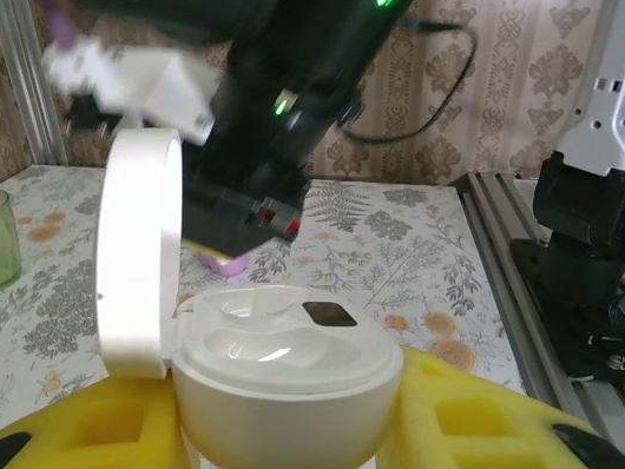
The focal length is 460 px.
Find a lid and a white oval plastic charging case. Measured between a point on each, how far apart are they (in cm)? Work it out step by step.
Lid: at (137, 270), depth ≈ 5.7 cm
White oval plastic charging case: at (285, 372), depth ≈ 6.5 cm
Offset across the image ≈ 2.4 cm
Depth offset = 6.5 - 5.7 = 0.8 cm
Total distance = sqrt(offset across the image^2 + depth offset^2) = sqrt(2.4^2 + 0.8^2) = 2.5 cm
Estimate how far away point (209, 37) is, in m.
0.154
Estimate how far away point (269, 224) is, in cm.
21.8
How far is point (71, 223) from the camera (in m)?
0.607
